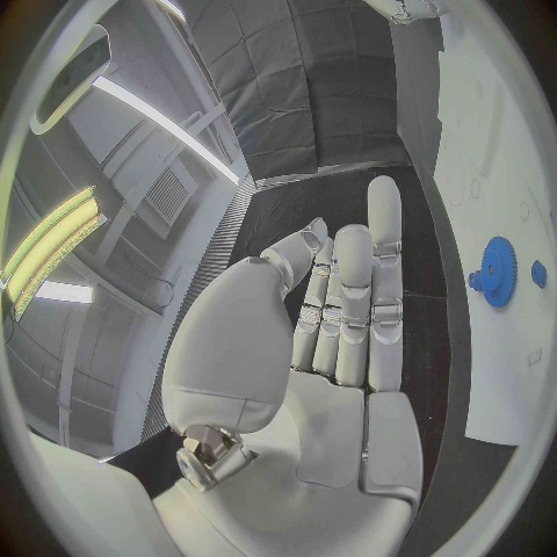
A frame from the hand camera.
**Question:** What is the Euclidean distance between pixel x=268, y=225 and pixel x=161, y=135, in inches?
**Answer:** Straight line: 56.8 in.

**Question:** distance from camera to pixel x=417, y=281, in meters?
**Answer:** About 0.588 m from the camera.

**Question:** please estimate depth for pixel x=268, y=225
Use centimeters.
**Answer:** Roughly 108.2 cm.

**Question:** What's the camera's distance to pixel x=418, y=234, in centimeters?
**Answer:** Roughly 63.8 cm.

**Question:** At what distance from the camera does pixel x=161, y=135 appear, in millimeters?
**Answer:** Pixel x=161, y=135 sits about 1074 mm away.

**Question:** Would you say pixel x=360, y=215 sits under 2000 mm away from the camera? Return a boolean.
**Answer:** True

